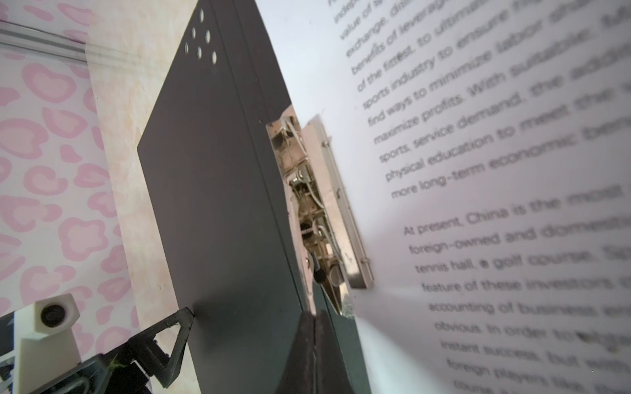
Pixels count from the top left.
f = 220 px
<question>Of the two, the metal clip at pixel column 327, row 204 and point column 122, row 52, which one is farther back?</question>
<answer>point column 122, row 52</answer>
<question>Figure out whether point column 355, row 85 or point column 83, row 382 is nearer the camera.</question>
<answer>point column 355, row 85</answer>
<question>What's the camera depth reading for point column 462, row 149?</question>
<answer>around 6.6 centimetres</answer>
